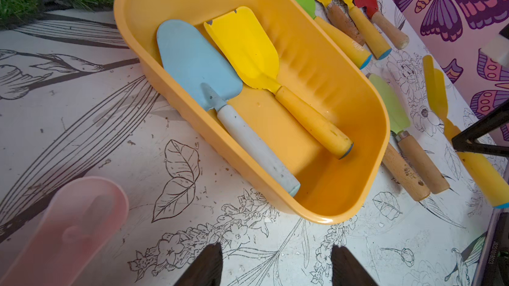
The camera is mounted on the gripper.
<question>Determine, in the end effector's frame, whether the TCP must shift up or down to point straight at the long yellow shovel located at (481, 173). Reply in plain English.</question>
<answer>In the end effector's frame, pointing straight at the long yellow shovel located at (481, 173) requires the gripper to move down.</answer>
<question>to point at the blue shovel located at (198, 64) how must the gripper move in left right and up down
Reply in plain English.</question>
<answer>To point right at the blue shovel located at (198, 64), I need to shift 7.6 cm left and 6.0 cm up.</answer>
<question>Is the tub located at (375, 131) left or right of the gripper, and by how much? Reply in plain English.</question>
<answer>Lining my fingers up with the tub located at (375, 131) takes a sideways move of 10.4 cm right.</answer>
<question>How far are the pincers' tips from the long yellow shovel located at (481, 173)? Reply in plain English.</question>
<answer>From the end effector fingertips to the long yellow shovel located at (481, 173) it is 28.7 cm.</answer>
